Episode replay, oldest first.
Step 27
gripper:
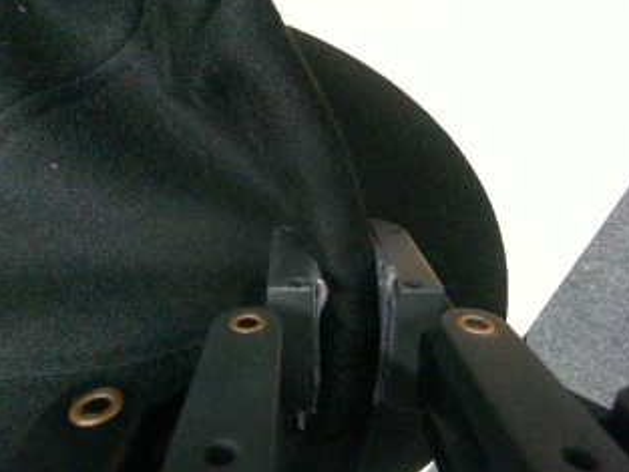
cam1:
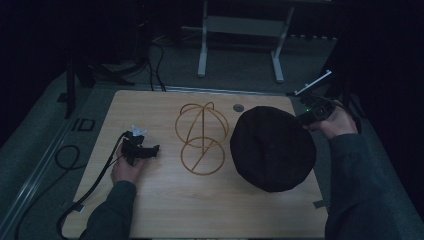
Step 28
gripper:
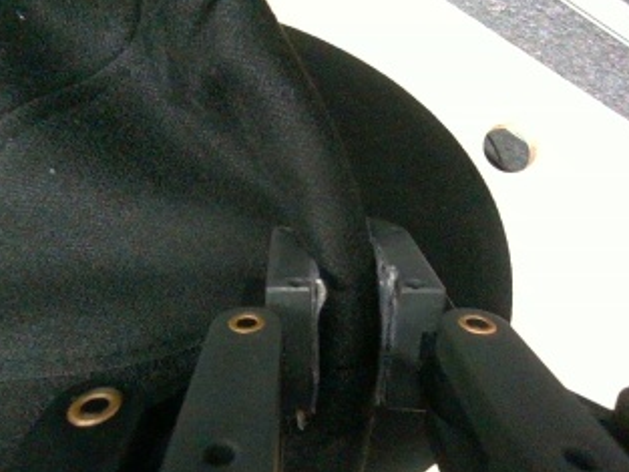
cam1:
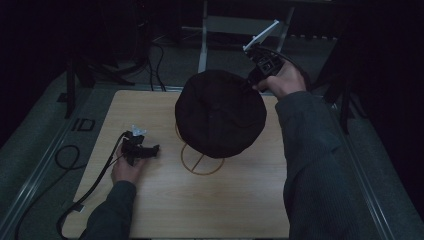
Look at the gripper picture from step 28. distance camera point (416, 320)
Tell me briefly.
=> 8.2 cm.
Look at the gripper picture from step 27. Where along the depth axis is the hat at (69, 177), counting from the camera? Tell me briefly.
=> Depth: 13.8 cm.
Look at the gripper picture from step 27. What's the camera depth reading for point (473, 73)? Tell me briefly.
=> 34.5 cm or so.
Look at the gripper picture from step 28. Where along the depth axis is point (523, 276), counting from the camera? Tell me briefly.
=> I'd estimate 40.1 cm.
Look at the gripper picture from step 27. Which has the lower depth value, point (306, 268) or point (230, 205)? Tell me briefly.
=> Point (306, 268) is closer.
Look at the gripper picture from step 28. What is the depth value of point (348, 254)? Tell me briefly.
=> Around 9.1 cm.
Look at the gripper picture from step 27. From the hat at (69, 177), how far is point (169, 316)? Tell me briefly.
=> Estimated: 5.7 cm.
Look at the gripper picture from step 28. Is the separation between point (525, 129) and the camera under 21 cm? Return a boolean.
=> False
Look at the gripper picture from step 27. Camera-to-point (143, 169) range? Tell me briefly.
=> I'd say 14.1 cm.
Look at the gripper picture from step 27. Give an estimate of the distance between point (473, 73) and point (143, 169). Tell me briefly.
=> Around 29.1 cm, point to point.
